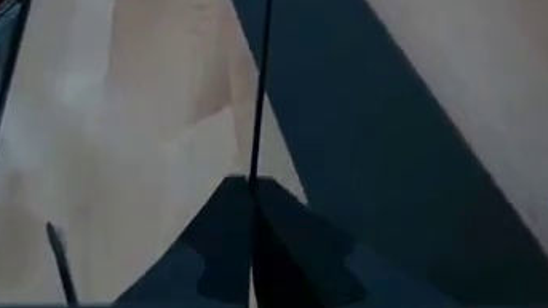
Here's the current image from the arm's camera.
Q1. I'd like to know how much farther the point at (274,142) is than the point at (360,235) from where the camera is. (Unit: meters) No need to be exact. Format: JSON
A1. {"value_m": 0.04}

Q2. Is the point at (21,19) further away from the camera than the point at (297,51)? Format: JSON
A2. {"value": true}

Q3. Along the viewing direction, how far away is the point at (440,174)? (Unit: meters) No need to be exact. Format: JSON
A3. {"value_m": 0.17}

